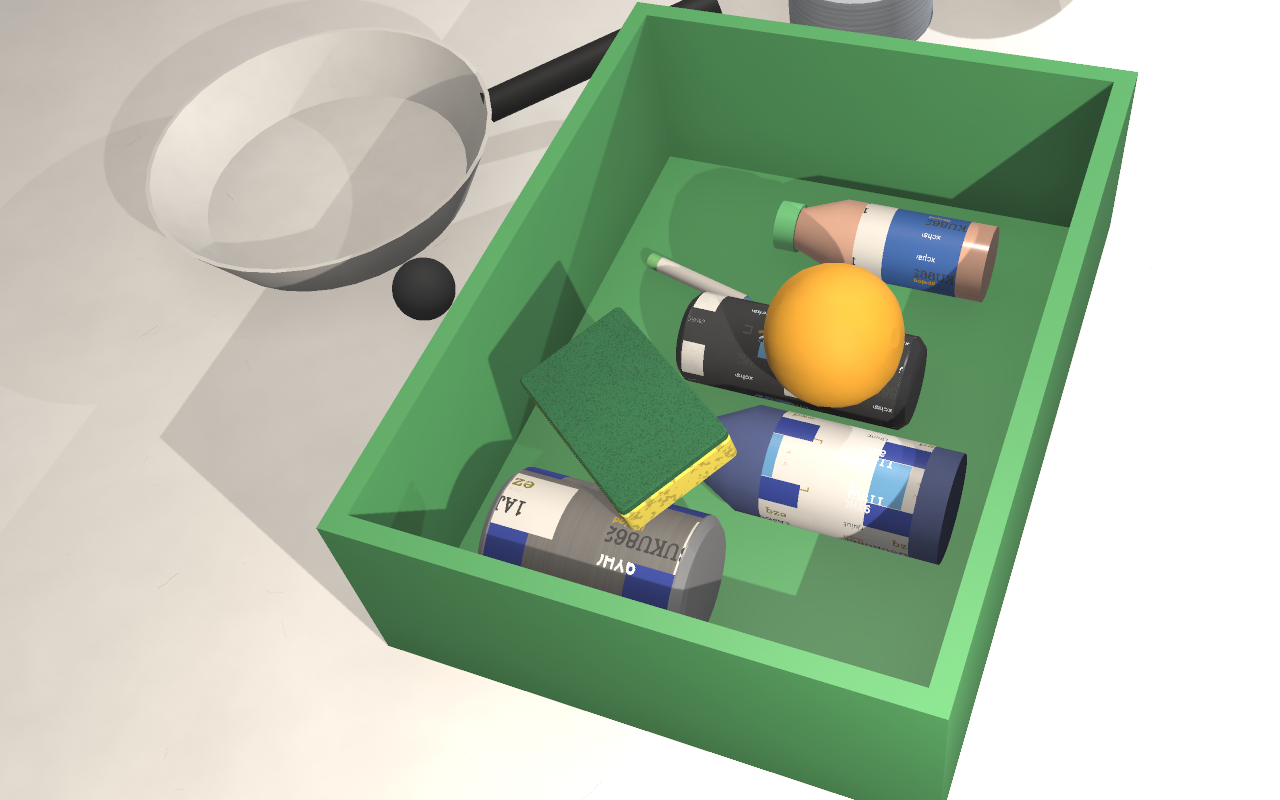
* **lens-to-ball at (423,289) distance (mm):** 854
* **measured distance the ball at (423,289) to the can at (605,544) (mm):** 255
* **depth order the pen at (690,277) vs the can at (605,544) - farther:** pen
* **range to the bottle at (894,245) (mm):** 809
* **the pen at (690,277) to the bottle at (894,245) straight line (mm):** 128
* **distant one of the spot at (288,754), the spot at (593,632):** spot at (288,754)
